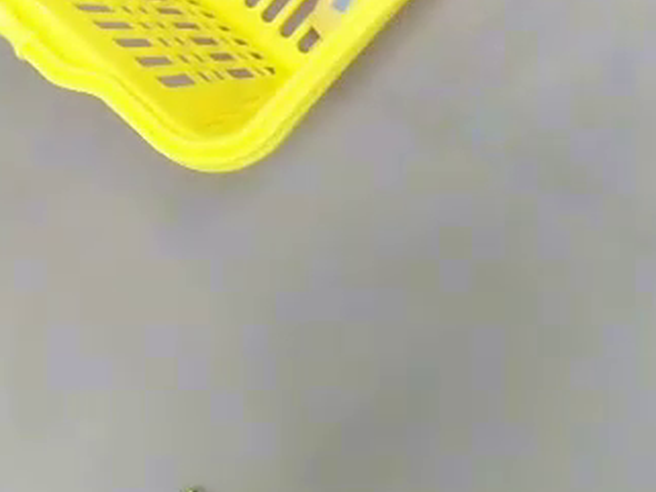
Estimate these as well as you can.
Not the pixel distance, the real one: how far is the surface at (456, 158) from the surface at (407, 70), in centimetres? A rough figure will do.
about 6 centimetres
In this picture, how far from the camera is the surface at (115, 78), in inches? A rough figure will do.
about 9 inches
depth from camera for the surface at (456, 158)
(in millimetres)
about 412 millimetres
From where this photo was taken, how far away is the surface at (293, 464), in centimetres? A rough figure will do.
about 45 centimetres
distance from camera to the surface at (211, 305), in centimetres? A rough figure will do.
about 45 centimetres
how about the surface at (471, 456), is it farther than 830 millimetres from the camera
nope
